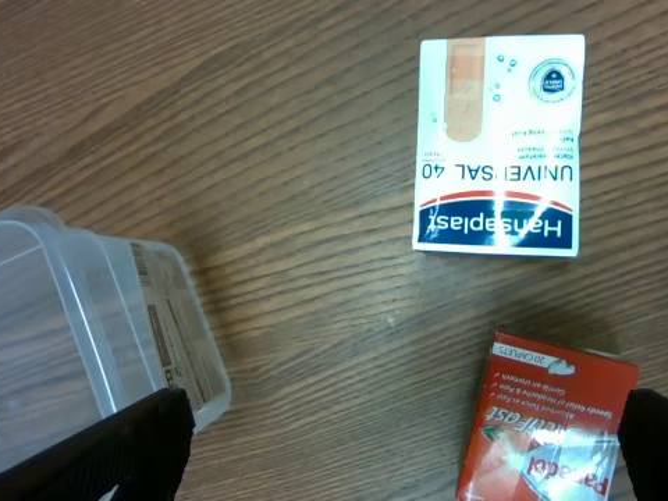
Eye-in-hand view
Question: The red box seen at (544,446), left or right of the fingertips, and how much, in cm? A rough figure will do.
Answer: Right by 7 cm.

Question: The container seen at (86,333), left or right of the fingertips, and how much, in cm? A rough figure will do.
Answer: Left by 13 cm.

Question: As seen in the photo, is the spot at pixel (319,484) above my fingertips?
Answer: No.

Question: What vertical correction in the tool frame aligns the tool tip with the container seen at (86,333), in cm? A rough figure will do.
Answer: Down by 3 cm.

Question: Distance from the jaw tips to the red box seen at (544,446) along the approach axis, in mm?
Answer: Roughly 87 mm.

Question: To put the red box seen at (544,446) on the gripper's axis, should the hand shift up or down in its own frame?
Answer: Down.

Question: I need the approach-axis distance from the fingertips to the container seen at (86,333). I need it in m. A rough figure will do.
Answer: Roughly 0.08 m.

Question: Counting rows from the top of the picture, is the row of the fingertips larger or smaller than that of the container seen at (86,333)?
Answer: Larger.

